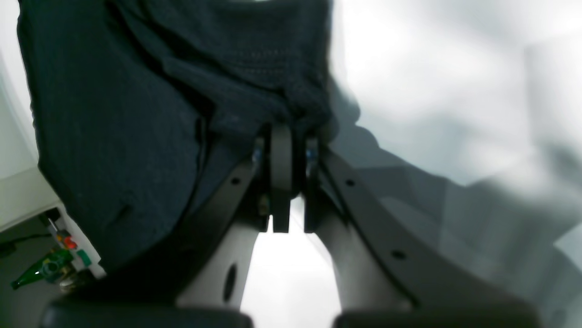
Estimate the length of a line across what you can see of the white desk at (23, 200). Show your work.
Actual size ≈ 9.7 cm
Edge pixels: (12, 175), (30, 216)
Apparent size = √((30 − 12)² + (216 − 175)²) = 45 px
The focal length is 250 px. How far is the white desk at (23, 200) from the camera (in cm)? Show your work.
Distance = focal length × actual size ÷ apparent size = 250 × 9.7 ÷ 45 = 53.9 cm
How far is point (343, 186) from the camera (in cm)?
8.2
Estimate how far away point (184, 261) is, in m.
0.06
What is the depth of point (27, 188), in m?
0.54
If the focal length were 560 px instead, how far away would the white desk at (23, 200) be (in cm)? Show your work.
Distance = focal length × actual size ÷ apparent size = 560 × 9.7 ÷ 45 = 120.7 cm
